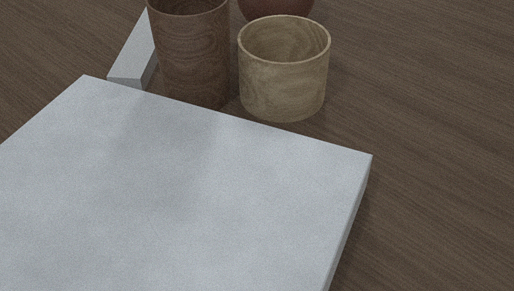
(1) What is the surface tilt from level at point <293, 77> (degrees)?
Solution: 90 deg
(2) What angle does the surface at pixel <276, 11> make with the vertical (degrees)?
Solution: 0 deg
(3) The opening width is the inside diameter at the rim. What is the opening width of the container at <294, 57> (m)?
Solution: 0.061 metres
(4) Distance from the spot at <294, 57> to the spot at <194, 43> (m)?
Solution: 0.102 metres
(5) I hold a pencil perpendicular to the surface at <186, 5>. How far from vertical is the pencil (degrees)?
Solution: 88 deg
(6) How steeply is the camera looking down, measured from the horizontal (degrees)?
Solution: 43 deg
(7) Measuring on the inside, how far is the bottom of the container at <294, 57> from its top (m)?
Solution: 0.044 metres
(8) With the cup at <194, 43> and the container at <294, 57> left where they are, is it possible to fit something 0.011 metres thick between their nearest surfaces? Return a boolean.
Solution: false
